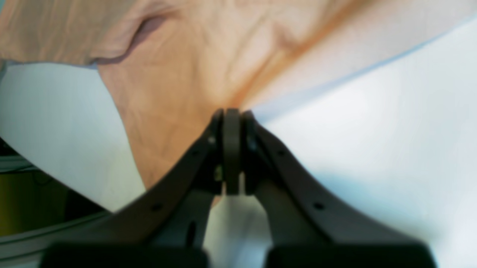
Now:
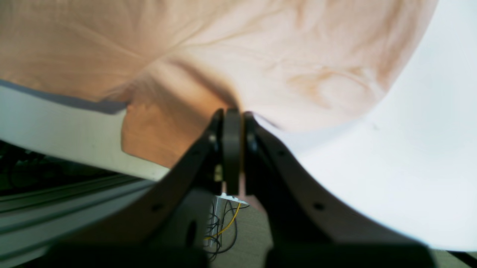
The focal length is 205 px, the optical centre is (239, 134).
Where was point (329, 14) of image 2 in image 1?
out of view
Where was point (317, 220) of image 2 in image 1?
on the gripper
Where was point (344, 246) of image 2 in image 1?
on the gripper
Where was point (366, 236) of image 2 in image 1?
on the gripper
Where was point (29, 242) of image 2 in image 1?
out of view
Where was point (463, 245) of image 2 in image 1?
out of view
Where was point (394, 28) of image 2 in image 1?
out of view
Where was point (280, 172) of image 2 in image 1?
on the gripper
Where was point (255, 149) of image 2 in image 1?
on the gripper
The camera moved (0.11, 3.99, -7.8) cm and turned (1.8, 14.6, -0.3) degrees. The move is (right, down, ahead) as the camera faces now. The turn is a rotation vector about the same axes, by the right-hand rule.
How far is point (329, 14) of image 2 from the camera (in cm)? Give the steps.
Same point in image 1: out of view, so can't triangulate
Depth by eye ≈ 15.7 cm
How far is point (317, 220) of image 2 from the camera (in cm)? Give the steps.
Same point in image 1: it moves with the camera, so can't triangulate
Depth by eye ≈ 5.1 cm
